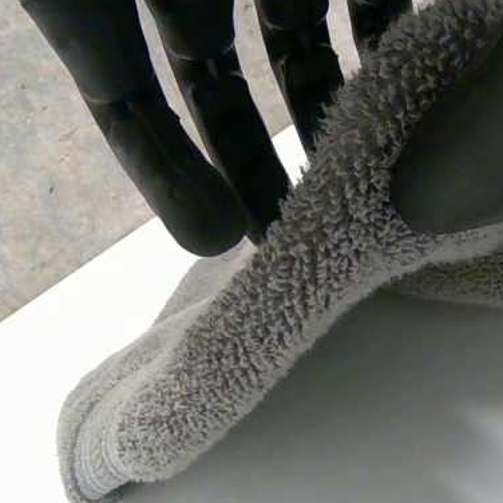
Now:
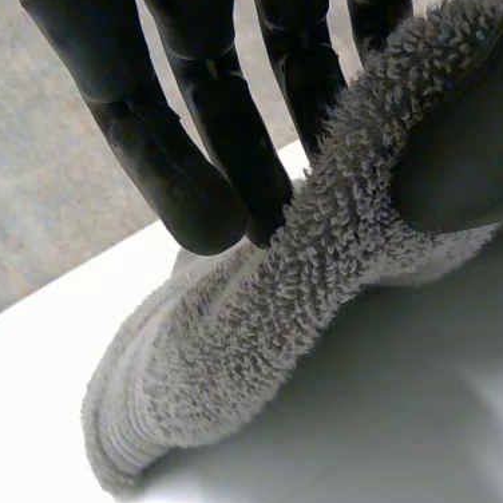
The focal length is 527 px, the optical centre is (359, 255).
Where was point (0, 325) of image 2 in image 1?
out of view
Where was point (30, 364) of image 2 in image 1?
out of view
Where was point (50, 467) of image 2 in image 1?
out of view
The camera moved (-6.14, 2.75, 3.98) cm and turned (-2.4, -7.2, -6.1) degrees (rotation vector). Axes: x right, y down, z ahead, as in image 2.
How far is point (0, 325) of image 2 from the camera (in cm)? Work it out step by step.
Same point in image 1: out of view, so can't triangulate
Depth ≈ 59.8 cm
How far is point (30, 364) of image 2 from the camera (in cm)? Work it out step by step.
Same point in image 1: out of view, so can't triangulate
Depth ≈ 46.3 cm
